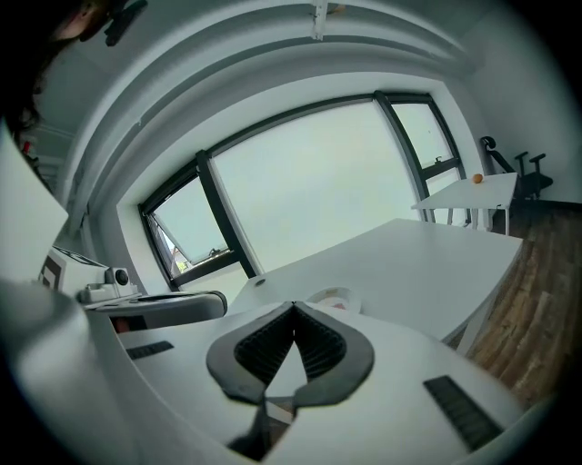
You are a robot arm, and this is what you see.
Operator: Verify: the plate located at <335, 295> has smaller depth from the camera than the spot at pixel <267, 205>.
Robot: yes
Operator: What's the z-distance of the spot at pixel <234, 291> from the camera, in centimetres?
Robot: 117.9 centimetres
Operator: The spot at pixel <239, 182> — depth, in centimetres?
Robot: 98.7 centimetres
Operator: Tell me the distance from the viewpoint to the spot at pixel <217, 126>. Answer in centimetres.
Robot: 71.3 centimetres
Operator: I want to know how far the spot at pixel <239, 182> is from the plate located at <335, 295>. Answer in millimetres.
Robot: 1000 millimetres
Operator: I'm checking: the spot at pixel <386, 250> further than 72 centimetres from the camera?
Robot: no
